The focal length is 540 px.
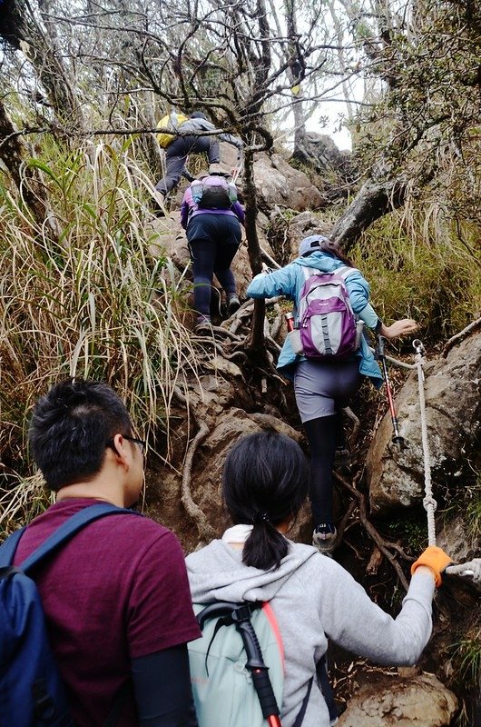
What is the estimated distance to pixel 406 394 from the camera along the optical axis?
337 centimetres

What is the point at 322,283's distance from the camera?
9.92 feet

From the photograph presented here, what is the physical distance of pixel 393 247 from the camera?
5.05m

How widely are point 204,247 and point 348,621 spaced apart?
3312 mm

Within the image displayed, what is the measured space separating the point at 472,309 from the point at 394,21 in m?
2.34

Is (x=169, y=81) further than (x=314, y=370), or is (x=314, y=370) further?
(x=169, y=81)

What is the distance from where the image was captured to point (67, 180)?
349 centimetres

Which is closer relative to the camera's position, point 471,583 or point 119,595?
point 119,595

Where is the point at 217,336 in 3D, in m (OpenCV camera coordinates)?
(-0.18, -0.21, 4.23)

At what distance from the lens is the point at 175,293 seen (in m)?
3.47

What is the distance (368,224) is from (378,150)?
1804 mm

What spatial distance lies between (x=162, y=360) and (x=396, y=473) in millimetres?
1529

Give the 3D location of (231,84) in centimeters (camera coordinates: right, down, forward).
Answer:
(-5, -149, 288)

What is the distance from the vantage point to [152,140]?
19.4ft

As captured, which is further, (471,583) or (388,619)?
(471,583)

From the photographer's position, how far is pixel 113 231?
3.39 metres

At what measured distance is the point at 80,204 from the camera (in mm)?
3330

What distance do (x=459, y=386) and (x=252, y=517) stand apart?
2043mm

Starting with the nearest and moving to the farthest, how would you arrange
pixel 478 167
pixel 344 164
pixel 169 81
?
pixel 478 167
pixel 169 81
pixel 344 164

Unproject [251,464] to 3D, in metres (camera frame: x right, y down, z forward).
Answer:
(0.03, 0.27, 1.42)

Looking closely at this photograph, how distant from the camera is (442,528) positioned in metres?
3.08

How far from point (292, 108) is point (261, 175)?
2400mm

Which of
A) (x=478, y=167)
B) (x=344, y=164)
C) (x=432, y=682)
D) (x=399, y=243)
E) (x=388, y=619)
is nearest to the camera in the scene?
(x=388, y=619)
